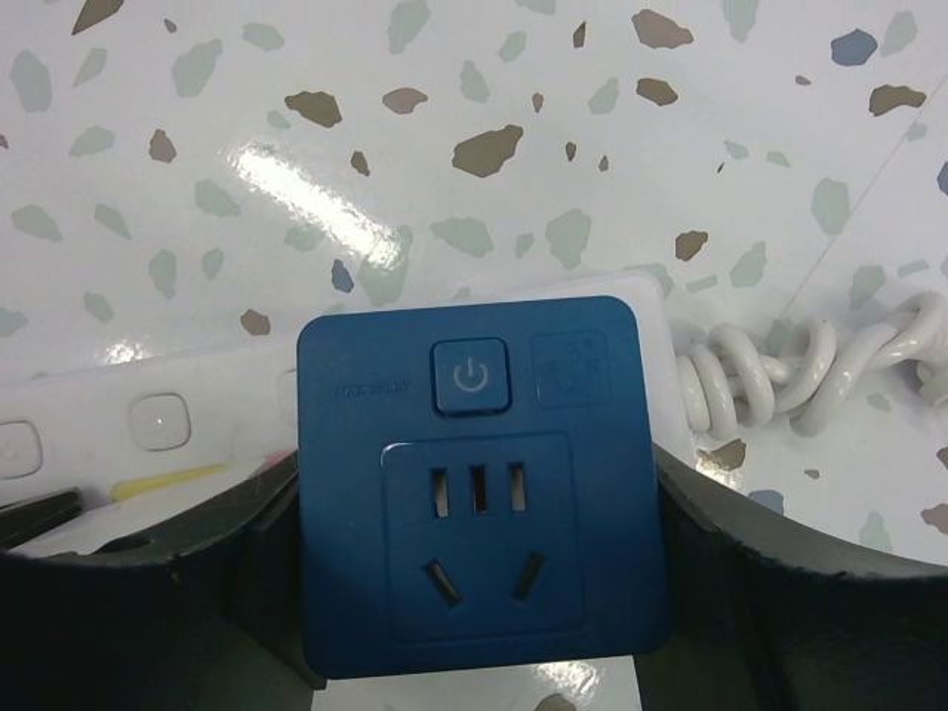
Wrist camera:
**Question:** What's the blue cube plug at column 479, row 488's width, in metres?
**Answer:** It's about 0.058 metres across.

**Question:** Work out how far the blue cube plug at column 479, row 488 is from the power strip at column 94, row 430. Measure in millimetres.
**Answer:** They're about 119 millimetres apart.

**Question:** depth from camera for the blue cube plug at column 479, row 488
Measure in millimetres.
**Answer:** About 96 millimetres.

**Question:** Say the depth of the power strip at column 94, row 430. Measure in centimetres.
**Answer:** Its depth is about 15.4 centimetres.

